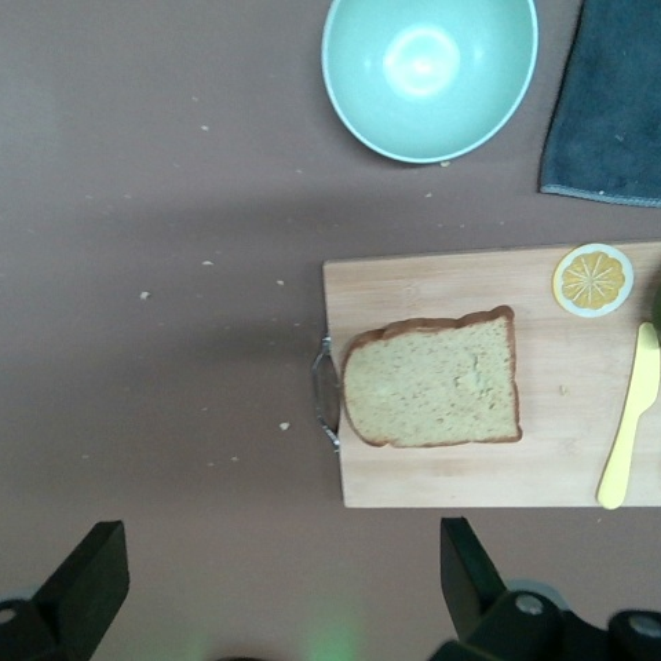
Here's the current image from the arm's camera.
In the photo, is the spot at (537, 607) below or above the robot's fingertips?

below

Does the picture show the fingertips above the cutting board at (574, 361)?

no

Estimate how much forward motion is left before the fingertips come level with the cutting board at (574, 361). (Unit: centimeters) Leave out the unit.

26.9

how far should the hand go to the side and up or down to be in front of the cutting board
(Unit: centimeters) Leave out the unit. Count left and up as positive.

(-22.1, 0.5)

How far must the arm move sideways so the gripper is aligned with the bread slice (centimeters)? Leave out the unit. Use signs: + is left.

-9.9

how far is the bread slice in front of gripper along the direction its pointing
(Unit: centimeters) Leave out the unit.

27.1

